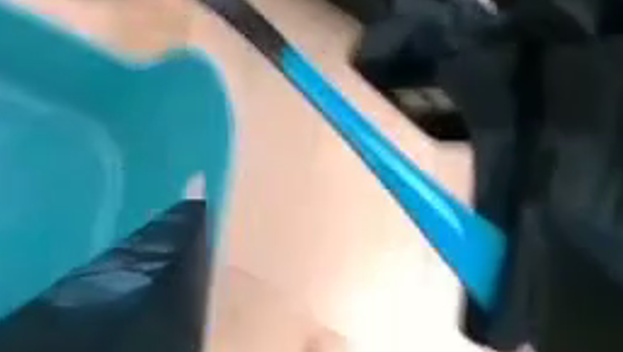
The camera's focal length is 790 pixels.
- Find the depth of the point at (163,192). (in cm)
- 34.6 centimeters.
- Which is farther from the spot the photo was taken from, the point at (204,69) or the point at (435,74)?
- The point at (204,69).
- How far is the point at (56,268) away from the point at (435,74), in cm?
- 19.5 centimeters.
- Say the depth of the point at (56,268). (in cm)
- 34.5 centimeters.
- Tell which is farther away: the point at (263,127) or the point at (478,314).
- The point at (263,127).
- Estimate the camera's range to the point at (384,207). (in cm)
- 48.5 centimeters.
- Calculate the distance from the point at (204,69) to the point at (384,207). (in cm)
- 19.0 centimeters.
